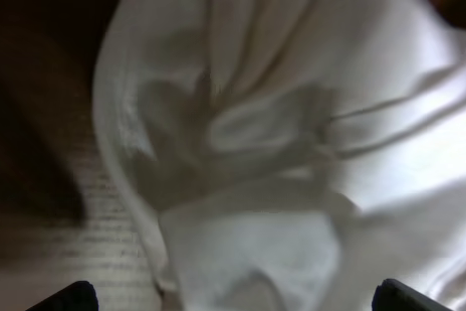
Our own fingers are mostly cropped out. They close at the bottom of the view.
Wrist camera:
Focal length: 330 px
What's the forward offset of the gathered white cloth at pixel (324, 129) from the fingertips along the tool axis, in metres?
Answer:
0.050 m.
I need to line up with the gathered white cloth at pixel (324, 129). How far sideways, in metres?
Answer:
Right: 0.035 m.
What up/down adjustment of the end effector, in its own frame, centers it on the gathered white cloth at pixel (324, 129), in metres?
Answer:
Up: 0.035 m.
